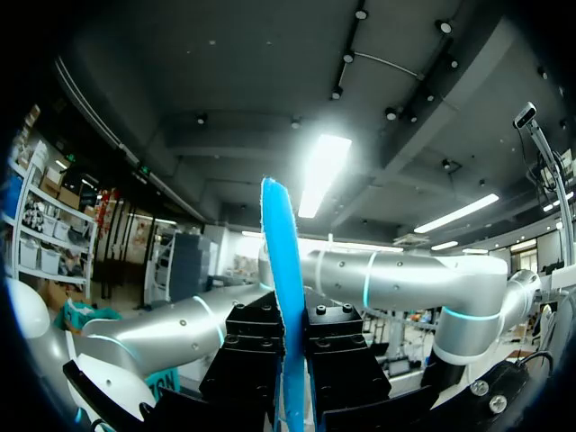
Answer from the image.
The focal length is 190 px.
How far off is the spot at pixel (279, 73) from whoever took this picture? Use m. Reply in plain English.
It's about 1.41 metres away.

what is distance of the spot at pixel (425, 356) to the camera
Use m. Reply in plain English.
Approximately 1.29 metres.

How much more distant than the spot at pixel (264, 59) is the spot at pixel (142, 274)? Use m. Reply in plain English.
It's 2.13 metres farther away.

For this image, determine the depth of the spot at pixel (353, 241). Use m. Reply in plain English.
The spot at pixel (353, 241) sits about 4.45 metres away.

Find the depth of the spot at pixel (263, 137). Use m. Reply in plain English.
The spot at pixel (263, 137) sits about 2.31 metres away.

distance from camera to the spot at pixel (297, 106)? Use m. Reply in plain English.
The depth is 1.82 metres.

